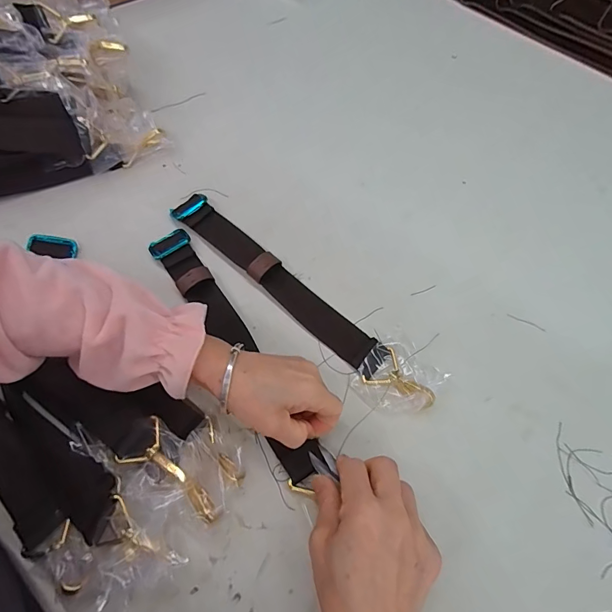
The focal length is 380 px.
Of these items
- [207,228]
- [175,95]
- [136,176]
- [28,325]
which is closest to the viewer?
[28,325]

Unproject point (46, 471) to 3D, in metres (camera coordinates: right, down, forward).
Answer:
(-0.206, 0.131, 0.301)

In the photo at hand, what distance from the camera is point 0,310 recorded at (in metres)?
0.241

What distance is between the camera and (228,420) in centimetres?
33.7

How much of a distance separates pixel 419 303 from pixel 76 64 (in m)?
0.460

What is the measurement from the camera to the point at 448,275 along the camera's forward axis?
398 mm

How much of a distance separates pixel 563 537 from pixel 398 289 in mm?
243

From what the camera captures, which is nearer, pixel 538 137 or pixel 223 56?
pixel 538 137

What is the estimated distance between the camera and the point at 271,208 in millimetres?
439

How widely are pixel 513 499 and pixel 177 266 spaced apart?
37.4cm

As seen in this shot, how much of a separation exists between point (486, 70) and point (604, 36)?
0.589 ft

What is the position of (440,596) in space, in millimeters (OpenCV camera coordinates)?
(99, 214, 279)

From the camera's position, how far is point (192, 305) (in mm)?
301

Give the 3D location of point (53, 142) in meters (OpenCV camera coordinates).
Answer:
(-0.282, -0.182, 0.424)

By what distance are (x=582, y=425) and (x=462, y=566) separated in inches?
6.30

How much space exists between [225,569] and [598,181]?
558mm

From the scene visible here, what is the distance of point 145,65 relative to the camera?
56.1 centimetres

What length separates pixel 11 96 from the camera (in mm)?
405

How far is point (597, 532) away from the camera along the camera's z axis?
296 mm

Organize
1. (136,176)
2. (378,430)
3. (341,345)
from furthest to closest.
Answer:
(136,176) → (341,345) → (378,430)

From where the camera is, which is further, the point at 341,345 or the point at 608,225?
the point at 608,225

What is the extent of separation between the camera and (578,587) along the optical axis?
0.923ft
